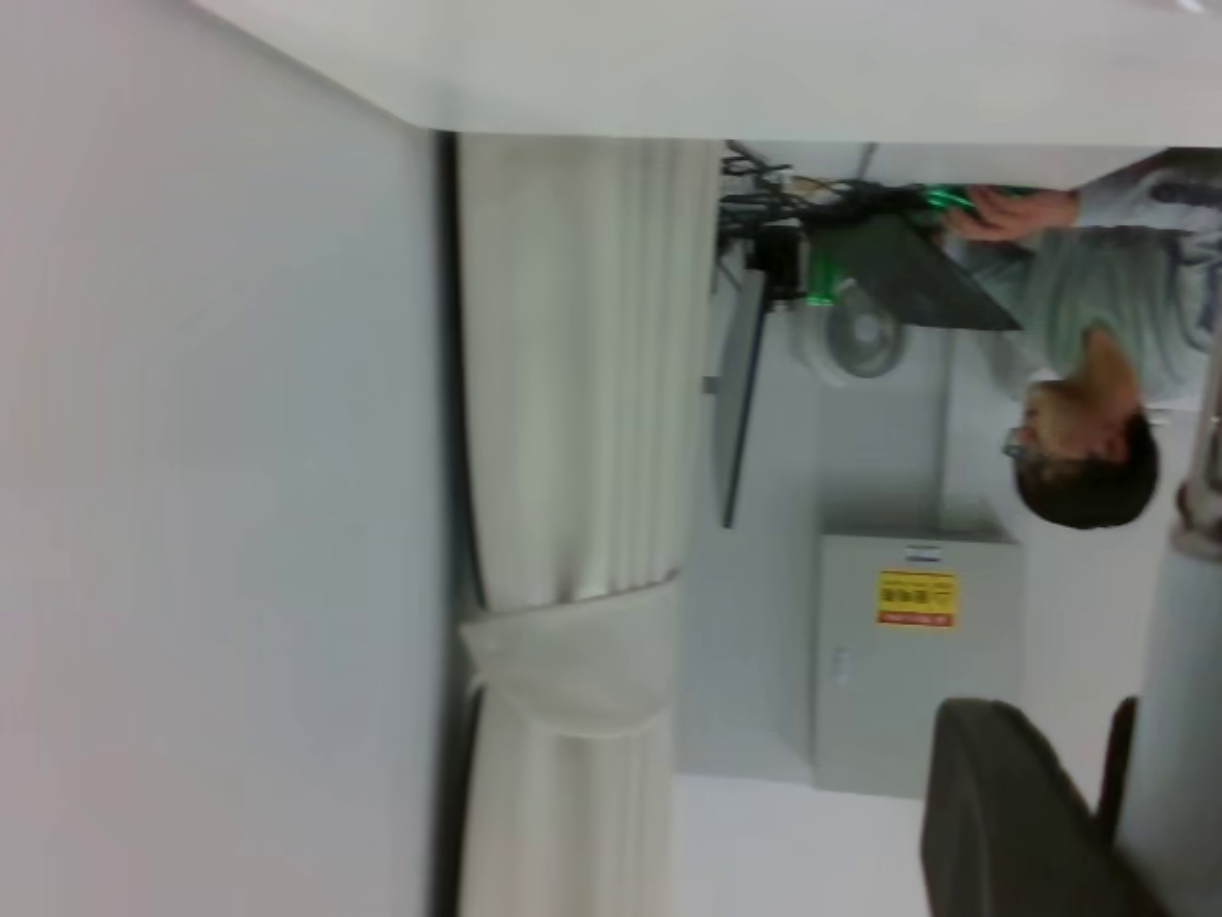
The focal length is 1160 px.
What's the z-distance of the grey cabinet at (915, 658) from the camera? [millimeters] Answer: Roughly 3557 mm.
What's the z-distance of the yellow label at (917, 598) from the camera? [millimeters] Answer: Roughly 3532 mm.
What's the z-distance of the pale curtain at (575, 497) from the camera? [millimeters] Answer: Roughly 837 mm.
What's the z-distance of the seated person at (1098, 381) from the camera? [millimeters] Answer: Roughly 2130 mm.
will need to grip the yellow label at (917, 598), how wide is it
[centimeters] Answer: Looks like 17.0 cm.
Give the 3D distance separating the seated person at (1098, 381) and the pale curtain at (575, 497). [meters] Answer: Around 1.598 m.
